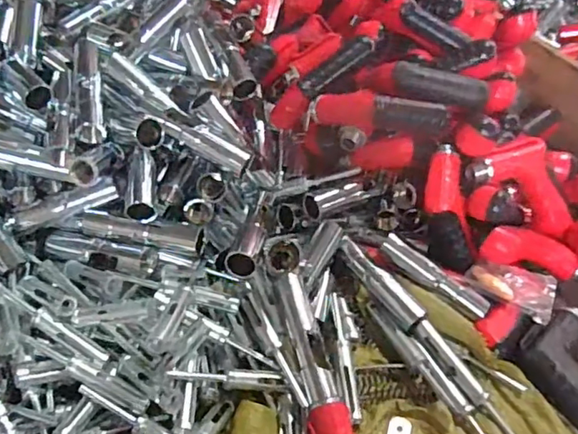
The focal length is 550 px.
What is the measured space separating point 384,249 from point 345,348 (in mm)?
110

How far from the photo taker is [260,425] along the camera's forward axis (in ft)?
1.508

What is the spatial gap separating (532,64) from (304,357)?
1.877 ft

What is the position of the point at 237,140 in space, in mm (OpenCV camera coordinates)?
(-53, -77, 561)

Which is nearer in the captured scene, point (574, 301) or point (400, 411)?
point (400, 411)

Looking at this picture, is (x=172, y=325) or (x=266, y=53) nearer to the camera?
(x=172, y=325)

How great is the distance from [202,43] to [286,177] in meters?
0.169

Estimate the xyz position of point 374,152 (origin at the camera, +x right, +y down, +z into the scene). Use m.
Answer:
(0.088, -0.067, 0.581)

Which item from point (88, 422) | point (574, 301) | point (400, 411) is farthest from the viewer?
point (574, 301)

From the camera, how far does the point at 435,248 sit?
0.590 meters

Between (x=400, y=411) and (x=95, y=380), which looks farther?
(x=400, y=411)

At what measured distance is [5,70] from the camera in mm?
522

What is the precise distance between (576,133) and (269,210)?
45.2 centimetres

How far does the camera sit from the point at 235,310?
50.5cm

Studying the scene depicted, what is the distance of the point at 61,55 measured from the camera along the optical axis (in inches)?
23.30

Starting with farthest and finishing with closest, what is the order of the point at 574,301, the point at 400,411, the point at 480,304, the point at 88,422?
the point at 574,301, the point at 480,304, the point at 400,411, the point at 88,422

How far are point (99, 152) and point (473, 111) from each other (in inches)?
15.51

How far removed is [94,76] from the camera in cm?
54.9

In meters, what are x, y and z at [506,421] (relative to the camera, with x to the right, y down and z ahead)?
(0.196, 0.185, 0.502)

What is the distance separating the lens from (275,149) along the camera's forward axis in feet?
2.144

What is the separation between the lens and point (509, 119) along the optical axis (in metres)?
0.644

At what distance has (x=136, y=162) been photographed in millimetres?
529

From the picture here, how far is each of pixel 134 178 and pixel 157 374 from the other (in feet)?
0.603
